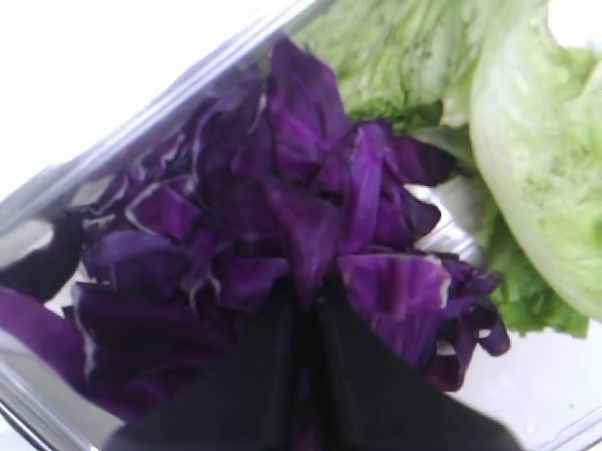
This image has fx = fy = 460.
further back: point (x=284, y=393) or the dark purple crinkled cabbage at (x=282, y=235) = dark purple crinkled cabbage at (x=282, y=235)
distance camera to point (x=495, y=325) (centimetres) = 15.1
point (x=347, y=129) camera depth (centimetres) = 12.5
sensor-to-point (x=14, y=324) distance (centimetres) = 10.5
